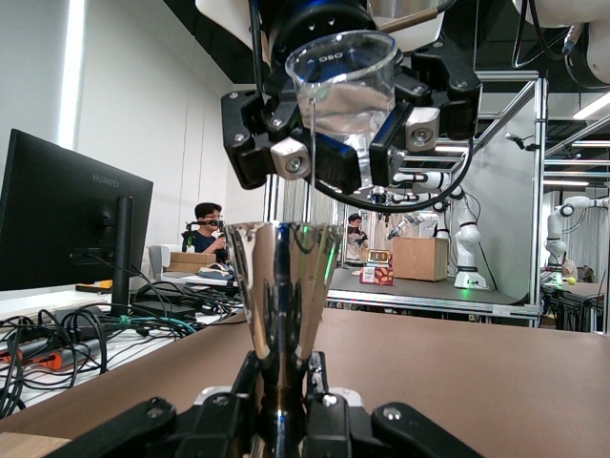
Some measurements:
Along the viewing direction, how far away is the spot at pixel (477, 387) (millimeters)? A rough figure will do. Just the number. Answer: 648
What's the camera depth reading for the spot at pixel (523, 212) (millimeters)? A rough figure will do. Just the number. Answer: 2103
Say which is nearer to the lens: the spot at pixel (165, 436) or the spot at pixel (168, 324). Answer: spot at pixel (165, 436)
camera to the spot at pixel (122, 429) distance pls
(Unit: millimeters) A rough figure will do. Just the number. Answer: 101
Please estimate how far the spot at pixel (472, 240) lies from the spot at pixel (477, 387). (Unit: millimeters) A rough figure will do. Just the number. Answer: 2062
